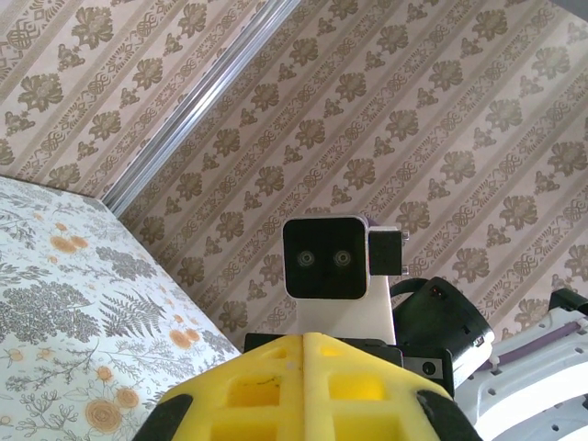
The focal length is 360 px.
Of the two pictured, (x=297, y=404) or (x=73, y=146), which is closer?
(x=297, y=404)

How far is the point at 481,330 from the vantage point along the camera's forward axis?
23.1cm

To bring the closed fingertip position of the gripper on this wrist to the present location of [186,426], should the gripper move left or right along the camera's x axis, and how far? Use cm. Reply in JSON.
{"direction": "left", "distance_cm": 1.9}

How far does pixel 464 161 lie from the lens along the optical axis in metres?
0.715

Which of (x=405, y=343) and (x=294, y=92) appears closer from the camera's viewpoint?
(x=405, y=343)

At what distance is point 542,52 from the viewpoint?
708 millimetres

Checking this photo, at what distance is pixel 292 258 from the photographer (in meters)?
0.177

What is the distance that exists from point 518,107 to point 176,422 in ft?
2.750

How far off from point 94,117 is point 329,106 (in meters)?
0.473

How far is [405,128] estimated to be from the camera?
746 mm

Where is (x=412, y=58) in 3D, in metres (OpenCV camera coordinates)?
(0.247, -0.348, 0.759)

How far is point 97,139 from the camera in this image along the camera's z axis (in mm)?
716

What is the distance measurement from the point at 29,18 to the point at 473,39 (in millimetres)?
785

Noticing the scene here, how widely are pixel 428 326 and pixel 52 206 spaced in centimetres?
66.8

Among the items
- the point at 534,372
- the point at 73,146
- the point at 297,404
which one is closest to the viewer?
the point at 297,404

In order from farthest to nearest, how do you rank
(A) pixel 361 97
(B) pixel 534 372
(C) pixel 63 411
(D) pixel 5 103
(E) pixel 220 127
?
(E) pixel 220 127, (A) pixel 361 97, (D) pixel 5 103, (C) pixel 63 411, (B) pixel 534 372

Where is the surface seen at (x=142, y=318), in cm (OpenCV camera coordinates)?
(-24.2, 15.3, 55.9)

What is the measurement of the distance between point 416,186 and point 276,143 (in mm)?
316

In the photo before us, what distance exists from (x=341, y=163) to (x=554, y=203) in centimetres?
41.6

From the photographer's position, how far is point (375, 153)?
2.469 feet

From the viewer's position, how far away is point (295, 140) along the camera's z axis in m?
0.792

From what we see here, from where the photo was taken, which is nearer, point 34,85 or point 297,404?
point 297,404

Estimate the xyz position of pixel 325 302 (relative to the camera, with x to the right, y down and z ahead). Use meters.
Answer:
(0.015, 0.042, 0.183)

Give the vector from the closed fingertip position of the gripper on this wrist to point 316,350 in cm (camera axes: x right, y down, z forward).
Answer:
(0.3, -0.5, -1.3)

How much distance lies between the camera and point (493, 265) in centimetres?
68.1

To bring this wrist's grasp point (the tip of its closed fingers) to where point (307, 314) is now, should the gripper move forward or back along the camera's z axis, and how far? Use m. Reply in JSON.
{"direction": "forward", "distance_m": 0.093}

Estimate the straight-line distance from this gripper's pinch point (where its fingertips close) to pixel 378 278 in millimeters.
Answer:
98
